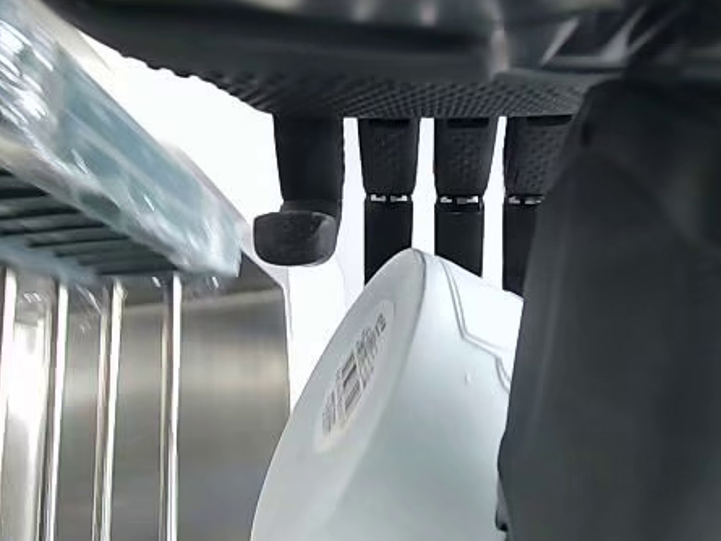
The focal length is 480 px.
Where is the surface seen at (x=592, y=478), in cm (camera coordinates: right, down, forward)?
(2.6, 2.4, 5.3)

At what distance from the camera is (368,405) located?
0.08m

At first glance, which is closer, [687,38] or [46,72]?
[687,38]

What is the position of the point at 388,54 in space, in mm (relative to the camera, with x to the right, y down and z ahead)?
(4, -28, 61)

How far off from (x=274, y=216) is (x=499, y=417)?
9.1 centimetres

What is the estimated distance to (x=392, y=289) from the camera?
10.3 cm

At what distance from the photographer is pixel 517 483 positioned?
0.07 meters

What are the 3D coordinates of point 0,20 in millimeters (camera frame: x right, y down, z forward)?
(-93, -65, 133)

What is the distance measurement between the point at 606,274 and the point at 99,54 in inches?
9.25

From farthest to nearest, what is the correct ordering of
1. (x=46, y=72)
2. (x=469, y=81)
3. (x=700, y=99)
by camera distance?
(x=46, y=72) → (x=469, y=81) → (x=700, y=99)

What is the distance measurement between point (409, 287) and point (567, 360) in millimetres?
43

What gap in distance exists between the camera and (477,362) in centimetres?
8.3

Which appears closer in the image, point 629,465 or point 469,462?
point 629,465

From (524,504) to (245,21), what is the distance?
70mm

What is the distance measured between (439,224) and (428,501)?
3.67 inches

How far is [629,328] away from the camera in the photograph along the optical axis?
0.159ft

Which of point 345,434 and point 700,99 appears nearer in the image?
point 700,99

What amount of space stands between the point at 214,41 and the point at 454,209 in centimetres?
9.9

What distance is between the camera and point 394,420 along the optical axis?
0.250 feet

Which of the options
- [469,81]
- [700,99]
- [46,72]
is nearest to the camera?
[700,99]

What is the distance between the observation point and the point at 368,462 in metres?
0.07

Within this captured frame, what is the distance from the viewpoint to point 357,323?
11.4cm

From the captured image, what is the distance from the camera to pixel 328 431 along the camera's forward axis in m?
0.10
